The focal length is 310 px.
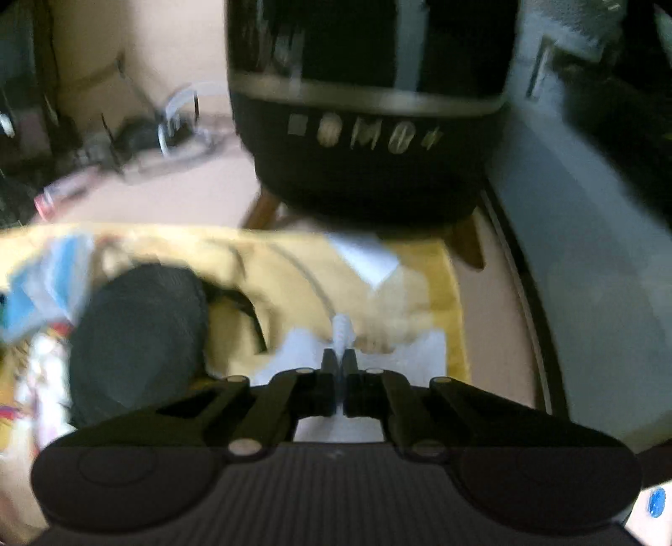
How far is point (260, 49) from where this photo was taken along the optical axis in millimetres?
142

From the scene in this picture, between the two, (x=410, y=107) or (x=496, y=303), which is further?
(x=496, y=303)

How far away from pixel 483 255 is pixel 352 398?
0.244 m

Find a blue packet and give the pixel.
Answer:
[37, 284]

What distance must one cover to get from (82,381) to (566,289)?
0.346m

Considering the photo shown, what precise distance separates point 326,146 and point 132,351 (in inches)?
7.12

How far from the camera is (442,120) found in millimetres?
150

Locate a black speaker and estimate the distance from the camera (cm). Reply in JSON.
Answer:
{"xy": [370, 138], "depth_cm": 15.9}

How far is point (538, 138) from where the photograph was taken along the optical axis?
0.724ft

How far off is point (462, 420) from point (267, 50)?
194 mm

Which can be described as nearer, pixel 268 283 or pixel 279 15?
pixel 279 15

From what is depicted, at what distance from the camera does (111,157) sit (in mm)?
355

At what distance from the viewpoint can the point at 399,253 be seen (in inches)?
10.58

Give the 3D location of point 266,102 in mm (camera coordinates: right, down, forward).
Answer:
(-41, -108, 163)

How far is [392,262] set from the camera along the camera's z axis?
264 mm

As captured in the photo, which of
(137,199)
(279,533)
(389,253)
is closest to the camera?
(279,533)

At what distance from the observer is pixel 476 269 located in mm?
271

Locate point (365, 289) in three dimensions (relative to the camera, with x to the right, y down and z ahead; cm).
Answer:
(2.4, 0.5, 24.7)

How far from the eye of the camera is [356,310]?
235mm
